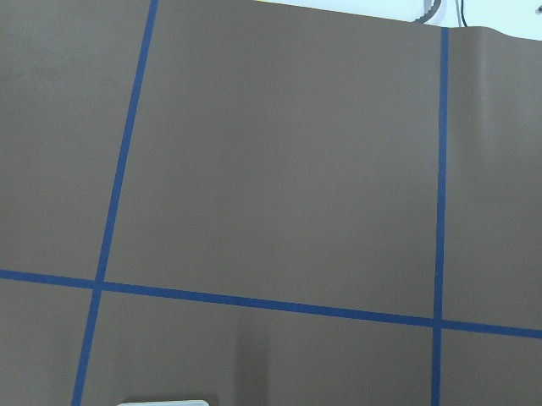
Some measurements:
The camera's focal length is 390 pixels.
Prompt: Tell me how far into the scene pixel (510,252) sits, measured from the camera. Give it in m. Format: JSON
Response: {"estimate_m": 0.49}

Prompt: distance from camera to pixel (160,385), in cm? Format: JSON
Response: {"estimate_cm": 44}

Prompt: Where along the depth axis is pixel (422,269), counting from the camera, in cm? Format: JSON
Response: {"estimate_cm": 48}

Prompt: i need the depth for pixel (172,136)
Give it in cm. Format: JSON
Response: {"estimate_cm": 49}

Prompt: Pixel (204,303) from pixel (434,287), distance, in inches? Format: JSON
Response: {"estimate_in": 11}

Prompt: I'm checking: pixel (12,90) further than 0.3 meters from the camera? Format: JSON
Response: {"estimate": true}

